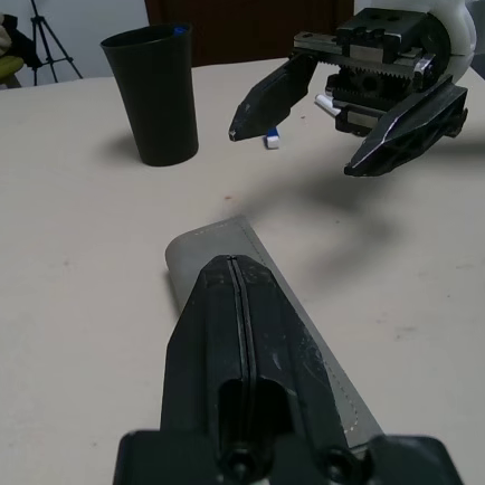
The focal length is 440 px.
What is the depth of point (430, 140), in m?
0.207
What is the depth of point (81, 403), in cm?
21.2
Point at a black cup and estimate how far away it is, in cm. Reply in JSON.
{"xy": [149, 57], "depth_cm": 35.6}
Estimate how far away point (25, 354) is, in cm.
24.6
